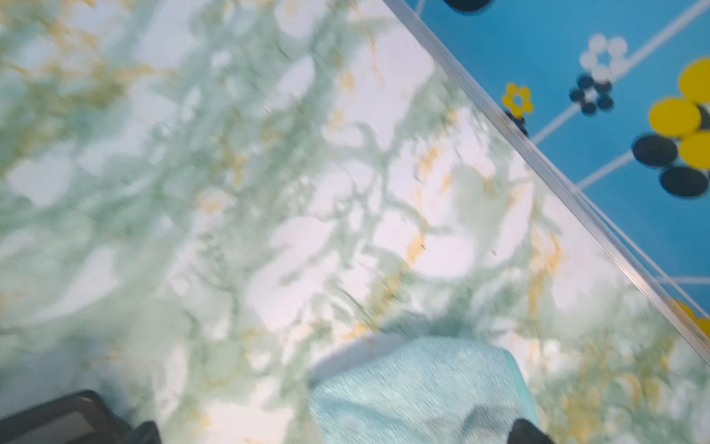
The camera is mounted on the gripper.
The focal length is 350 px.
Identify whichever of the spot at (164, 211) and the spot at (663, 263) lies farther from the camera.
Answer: the spot at (663, 263)
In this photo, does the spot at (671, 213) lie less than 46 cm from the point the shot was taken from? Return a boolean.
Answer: true
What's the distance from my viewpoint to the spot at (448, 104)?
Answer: 31.8 cm
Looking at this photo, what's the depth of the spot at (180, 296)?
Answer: 24.8 cm
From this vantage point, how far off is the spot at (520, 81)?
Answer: 33.4 cm
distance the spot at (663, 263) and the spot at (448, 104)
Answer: 22.3 cm
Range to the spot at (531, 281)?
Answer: 29.1 cm
